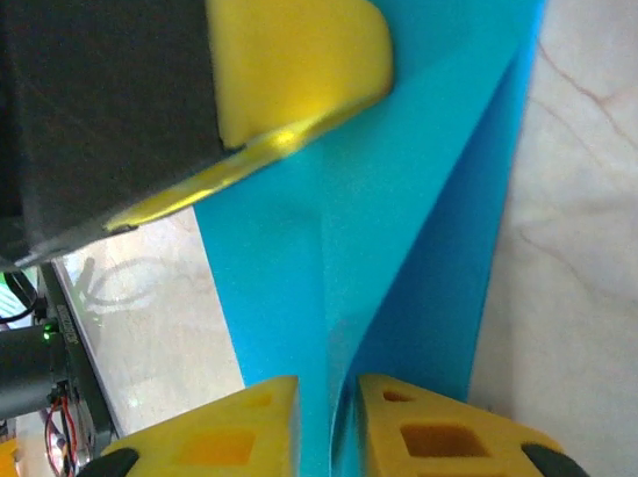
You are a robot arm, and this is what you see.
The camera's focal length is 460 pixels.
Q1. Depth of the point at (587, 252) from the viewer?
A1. Approximately 0.066 meters

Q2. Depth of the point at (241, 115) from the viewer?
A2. Approximately 0.066 meters

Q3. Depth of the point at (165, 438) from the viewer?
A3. Approximately 0.067 meters

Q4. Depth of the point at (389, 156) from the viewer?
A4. Approximately 0.090 meters

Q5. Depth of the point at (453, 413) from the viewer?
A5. Approximately 0.073 meters

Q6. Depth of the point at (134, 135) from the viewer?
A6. Approximately 0.066 meters

